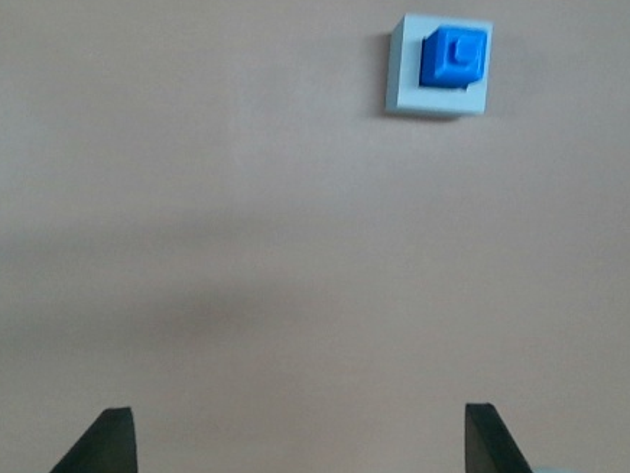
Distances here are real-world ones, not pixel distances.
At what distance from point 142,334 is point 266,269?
0.160 meters

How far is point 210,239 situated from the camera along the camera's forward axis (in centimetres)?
64.0

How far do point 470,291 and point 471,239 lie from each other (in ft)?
0.205

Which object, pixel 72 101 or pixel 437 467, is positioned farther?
pixel 437 467

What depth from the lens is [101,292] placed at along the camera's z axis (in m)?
0.642

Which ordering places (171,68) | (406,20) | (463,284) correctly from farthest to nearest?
(463,284)
(171,68)
(406,20)

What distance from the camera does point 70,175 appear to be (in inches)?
24.62

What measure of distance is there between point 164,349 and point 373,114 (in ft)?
1.182

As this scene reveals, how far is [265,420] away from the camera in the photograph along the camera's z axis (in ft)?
2.189

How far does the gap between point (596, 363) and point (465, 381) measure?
166 millimetres

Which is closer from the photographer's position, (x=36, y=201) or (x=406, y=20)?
(x=406, y=20)

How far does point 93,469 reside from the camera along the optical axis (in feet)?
0.412

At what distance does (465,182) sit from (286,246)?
0.222 m

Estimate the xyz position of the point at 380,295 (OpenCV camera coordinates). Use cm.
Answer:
(7.8, 6.9, 65.6)

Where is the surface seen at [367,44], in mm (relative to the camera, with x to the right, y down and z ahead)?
(60, -219, 622)

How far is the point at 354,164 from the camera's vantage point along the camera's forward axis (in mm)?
637

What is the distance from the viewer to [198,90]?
620mm

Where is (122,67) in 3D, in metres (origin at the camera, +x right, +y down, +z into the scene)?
(-0.212, -0.187, 0.613)

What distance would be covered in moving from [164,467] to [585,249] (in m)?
0.565

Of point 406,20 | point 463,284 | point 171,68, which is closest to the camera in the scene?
point 406,20

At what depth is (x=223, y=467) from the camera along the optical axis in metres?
0.672

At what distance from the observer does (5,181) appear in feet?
2.045

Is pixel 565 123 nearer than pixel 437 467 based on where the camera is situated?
Yes
